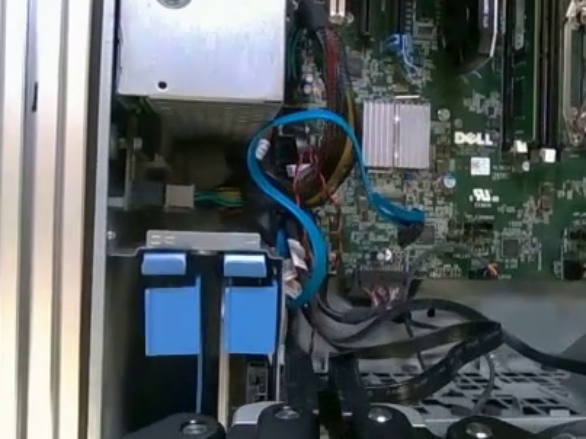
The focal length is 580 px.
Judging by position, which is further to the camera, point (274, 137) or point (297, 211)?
point (274, 137)

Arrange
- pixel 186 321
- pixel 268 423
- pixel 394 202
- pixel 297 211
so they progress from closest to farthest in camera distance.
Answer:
pixel 268 423 → pixel 186 321 → pixel 297 211 → pixel 394 202

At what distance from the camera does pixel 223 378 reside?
231mm

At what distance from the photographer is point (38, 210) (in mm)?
361

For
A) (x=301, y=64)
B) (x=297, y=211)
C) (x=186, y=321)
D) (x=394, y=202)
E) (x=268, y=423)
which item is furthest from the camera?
(x=394, y=202)

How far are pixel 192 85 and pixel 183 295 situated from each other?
0.263ft

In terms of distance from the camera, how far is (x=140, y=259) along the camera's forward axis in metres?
0.223

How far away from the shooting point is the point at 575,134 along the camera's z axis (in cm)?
38.8

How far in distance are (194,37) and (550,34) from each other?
0.885 feet

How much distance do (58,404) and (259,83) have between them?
0.866 ft

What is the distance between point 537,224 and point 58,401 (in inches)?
13.10

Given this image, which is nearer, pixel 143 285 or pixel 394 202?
pixel 143 285

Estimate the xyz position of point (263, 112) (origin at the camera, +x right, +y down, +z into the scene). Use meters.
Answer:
(-0.012, -0.044, 0.237)

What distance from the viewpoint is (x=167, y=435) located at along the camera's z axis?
0.327ft

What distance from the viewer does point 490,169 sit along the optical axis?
0.382m

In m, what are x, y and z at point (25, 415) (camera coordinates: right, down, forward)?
(-0.170, 0.124, 0.361)

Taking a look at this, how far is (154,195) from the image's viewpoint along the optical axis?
0.237 metres

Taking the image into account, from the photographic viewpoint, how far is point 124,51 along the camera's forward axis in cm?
20.8

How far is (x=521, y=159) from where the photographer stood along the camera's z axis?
38.4 cm

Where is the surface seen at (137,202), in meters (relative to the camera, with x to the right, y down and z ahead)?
(-0.064, -0.007, 0.234)

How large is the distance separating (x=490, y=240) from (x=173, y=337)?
0.241 metres

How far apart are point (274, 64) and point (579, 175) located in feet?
0.877
